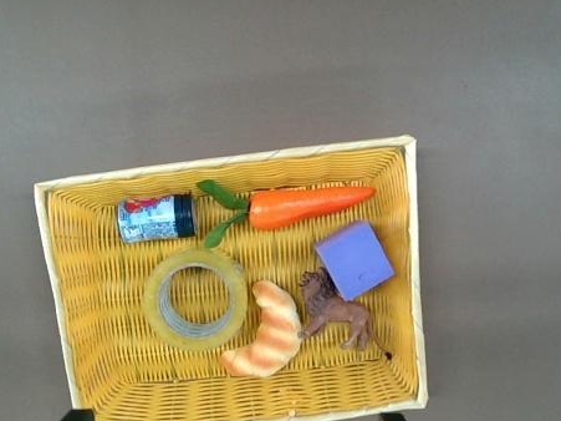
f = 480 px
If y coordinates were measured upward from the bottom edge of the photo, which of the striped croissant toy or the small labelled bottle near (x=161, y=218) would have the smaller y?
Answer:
The striped croissant toy.
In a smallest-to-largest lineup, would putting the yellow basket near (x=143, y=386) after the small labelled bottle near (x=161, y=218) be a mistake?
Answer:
No.
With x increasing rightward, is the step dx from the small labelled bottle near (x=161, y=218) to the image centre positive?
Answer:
Yes.
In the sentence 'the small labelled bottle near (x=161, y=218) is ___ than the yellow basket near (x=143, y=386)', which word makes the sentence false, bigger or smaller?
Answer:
Bigger.
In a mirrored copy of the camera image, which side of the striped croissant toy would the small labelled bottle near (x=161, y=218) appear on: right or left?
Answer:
Right.
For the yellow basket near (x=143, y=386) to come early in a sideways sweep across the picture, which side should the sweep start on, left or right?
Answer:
Left.
